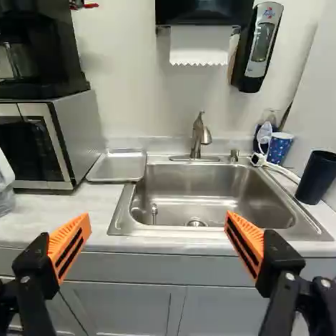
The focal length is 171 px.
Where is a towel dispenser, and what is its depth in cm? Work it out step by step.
Location: (203, 14)
Endpoints: (155, 12), (249, 12)
Apparent size = 249 - 155 = 94 px
Actual size ≈ 28.6 cm
Distance = focal length × actual size / apparent size = 171 × 28.6 / 94 = 52.0 cm
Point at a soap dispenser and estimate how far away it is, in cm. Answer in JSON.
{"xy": [258, 47], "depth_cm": 64.2}
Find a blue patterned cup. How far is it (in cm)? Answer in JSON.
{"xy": [280, 149], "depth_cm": 75.9}
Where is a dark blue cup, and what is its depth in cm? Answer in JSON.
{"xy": [321, 177], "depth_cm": 52.0}
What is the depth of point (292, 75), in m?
0.757
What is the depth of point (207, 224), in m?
0.790
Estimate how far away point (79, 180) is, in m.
0.653
